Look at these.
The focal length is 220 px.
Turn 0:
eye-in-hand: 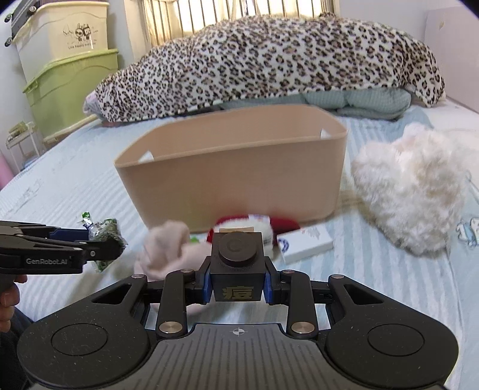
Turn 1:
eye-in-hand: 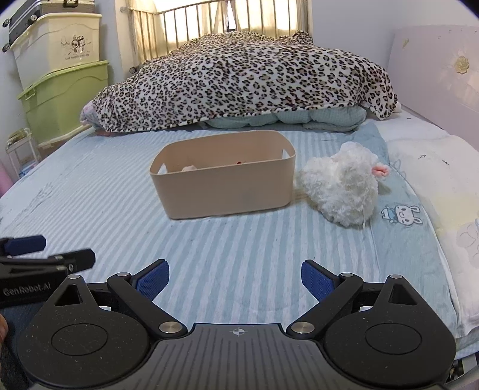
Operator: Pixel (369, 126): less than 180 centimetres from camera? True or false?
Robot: true
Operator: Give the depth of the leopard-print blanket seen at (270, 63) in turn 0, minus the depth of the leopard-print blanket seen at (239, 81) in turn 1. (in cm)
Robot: -18.3 centimetres
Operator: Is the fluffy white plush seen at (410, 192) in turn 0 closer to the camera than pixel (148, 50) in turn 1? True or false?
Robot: true
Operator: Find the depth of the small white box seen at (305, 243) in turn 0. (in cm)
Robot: 24.2 centimetres
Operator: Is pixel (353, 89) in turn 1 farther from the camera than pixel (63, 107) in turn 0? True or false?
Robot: false
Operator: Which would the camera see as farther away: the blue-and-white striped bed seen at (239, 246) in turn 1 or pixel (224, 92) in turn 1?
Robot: pixel (224, 92) in turn 1
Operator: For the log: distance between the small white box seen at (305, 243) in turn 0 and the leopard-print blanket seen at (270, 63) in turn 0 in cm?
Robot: 59.9 centimetres
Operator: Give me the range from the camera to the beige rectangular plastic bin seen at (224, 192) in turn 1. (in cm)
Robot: 42.2 centimetres
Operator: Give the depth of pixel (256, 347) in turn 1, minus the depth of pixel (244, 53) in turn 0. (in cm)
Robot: -53.7 centimetres
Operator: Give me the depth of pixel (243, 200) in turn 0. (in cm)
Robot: 25.1 centimetres
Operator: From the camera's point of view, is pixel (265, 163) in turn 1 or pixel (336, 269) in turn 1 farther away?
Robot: pixel (265, 163) in turn 1
